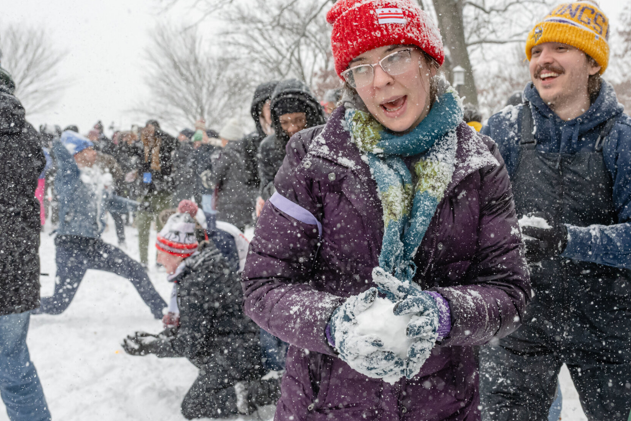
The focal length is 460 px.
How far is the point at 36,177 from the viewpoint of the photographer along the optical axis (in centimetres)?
264

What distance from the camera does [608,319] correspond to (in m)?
1.93

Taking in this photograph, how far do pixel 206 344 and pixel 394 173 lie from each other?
2517 mm

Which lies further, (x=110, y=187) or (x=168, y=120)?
(x=168, y=120)

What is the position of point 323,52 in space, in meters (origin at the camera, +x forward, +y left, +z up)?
(19.99, -0.34, 6.86)

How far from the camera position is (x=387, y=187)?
124cm

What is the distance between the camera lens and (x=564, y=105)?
2.03 meters

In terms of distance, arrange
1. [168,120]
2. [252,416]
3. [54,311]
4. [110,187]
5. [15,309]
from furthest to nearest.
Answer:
[168,120] → [110,187] → [54,311] → [252,416] → [15,309]

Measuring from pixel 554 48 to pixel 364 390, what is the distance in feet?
5.50

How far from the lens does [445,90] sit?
1.43 m

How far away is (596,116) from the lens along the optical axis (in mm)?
1920

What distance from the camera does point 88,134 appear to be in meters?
11.5

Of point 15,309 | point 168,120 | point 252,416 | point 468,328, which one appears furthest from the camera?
point 168,120

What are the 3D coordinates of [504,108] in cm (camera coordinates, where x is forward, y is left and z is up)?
(223, -91, 49)

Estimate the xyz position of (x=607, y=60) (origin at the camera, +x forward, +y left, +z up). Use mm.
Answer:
(2066, -1301, 669)

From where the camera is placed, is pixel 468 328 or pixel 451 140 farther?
pixel 451 140

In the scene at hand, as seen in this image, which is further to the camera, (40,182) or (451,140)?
(40,182)

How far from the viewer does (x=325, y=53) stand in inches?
791

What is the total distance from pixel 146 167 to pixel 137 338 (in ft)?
13.3

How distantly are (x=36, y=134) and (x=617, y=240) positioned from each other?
118 inches

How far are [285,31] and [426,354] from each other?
18.7m

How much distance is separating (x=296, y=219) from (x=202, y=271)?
216cm

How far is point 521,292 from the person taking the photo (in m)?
1.29
